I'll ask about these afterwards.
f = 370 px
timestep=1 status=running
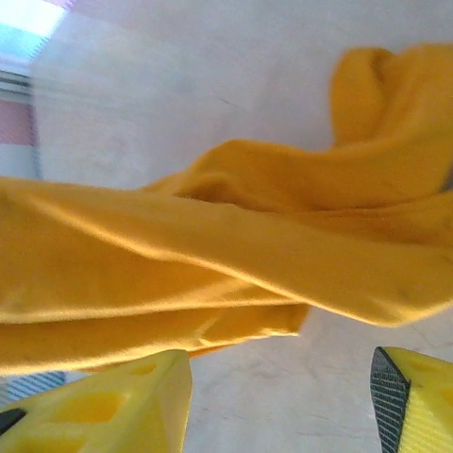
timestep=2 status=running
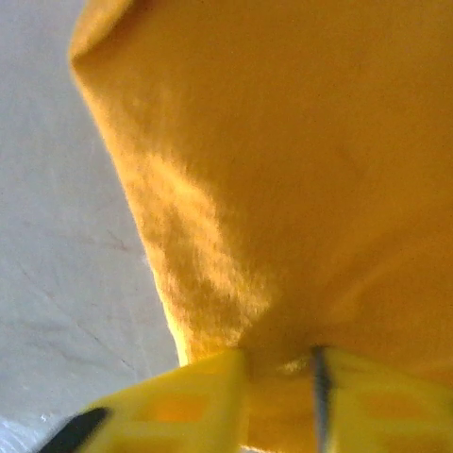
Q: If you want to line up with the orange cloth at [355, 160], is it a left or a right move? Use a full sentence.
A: In this image, the orange cloth at [355, 160] sits on the gripper's right.
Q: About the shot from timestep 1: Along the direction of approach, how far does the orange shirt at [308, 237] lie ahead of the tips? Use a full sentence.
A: Along the tool axis, the orange shirt at [308, 237] sits beyond the tool tip by 100 millimetres.
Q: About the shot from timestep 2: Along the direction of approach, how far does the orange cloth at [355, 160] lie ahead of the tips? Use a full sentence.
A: The along-axis distance from the fingertips to the orange cloth at [355, 160] works out to 23 millimetres.
